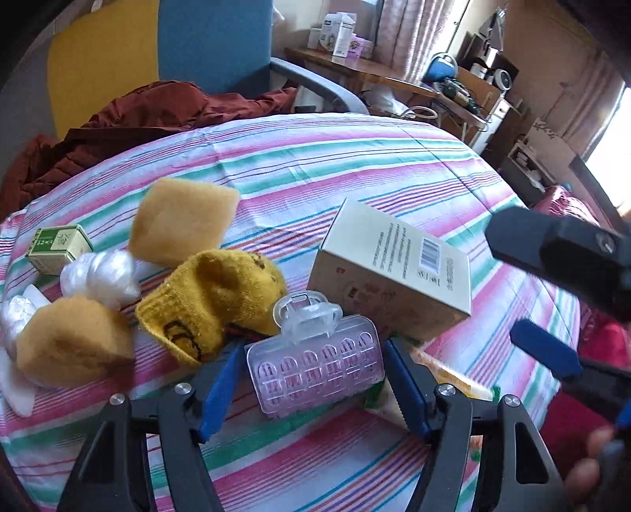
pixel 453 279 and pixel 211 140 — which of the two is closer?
pixel 453 279

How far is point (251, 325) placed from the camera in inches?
4.40

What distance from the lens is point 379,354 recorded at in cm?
11.2

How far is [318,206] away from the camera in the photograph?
0.21m

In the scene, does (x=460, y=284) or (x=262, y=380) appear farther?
(x=460, y=284)

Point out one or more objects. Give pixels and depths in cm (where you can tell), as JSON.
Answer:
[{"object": "rust-red jacket", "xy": [150, 114], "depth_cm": 25.9}, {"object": "striped cloth", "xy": [355, 166], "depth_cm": 25.9}, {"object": "yellow sock", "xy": [213, 303], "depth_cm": 11.1}, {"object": "cream box", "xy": [394, 272], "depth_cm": 12.5}, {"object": "green-labelled small box", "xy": [59, 246]}]

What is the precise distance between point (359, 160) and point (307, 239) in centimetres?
15.0

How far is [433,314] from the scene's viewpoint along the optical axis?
13.1 centimetres

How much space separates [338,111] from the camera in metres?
0.46

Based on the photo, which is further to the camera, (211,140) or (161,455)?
(211,140)

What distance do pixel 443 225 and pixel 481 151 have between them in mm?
2166

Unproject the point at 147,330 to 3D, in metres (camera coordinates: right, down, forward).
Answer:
(-0.082, 0.027, 0.096)

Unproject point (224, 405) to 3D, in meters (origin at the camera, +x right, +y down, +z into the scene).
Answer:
(-0.035, 0.051, 0.081)

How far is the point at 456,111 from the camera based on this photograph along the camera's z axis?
1049mm

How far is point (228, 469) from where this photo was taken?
0.318 feet

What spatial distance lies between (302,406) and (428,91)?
3.726 ft

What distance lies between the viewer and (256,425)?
0.379 feet

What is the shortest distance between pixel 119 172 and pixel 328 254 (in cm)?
26.1
